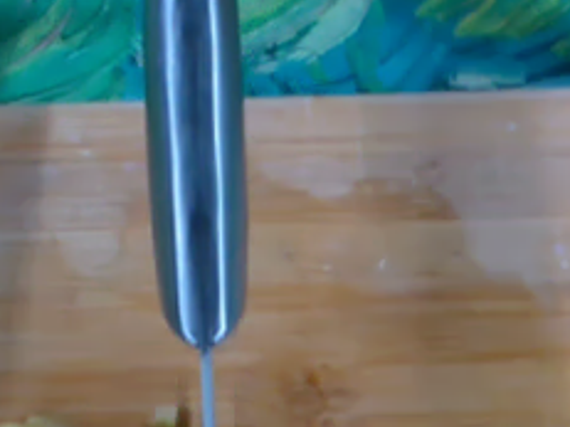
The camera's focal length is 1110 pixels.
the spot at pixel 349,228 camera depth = 30.9 centimetres
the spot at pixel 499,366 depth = 30.0 centimetres
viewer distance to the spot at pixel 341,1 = 33.7 centimetres
